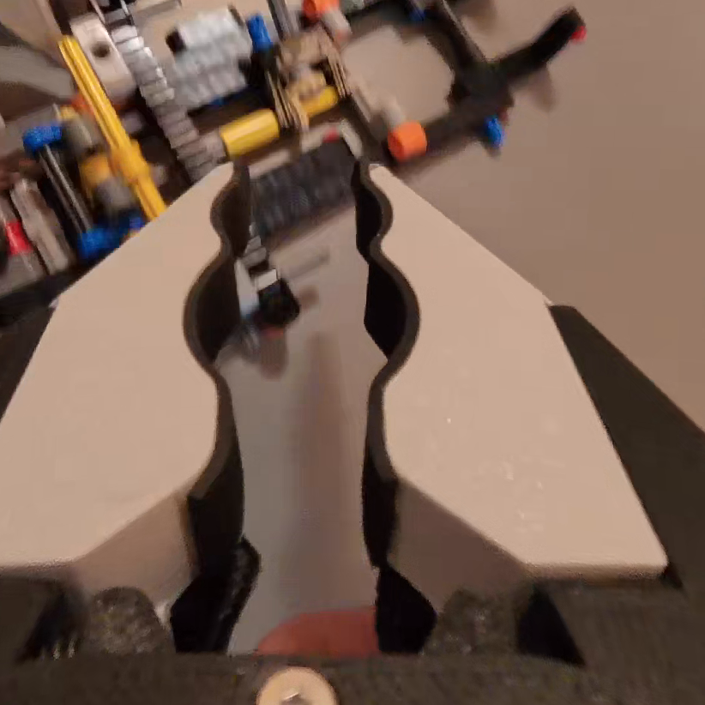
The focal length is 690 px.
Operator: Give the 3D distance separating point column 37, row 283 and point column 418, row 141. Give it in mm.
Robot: Close to 106 millimeters.
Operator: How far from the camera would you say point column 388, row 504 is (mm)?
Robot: Point column 388, row 504 sits about 78 millimeters away.
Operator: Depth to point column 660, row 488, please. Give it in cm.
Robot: Point column 660, row 488 sits about 7.6 centimeters away.
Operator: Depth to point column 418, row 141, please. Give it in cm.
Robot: Around 18.5 centimeters.
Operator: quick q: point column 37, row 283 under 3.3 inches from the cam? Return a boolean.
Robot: False
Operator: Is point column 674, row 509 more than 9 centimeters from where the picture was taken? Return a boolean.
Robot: False
